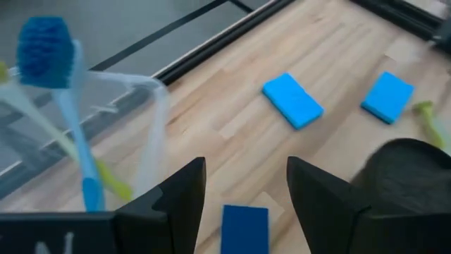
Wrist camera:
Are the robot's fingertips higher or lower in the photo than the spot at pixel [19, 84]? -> Lower.
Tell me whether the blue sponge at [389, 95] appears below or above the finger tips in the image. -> Above.
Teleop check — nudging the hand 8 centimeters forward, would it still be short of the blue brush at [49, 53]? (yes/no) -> Yes.
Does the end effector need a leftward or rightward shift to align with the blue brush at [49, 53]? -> Left.
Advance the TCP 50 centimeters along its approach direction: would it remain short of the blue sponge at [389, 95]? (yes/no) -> No.
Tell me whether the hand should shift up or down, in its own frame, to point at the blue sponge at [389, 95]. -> Down.
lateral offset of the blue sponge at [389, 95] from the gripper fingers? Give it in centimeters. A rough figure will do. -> Right 29 centimeters.
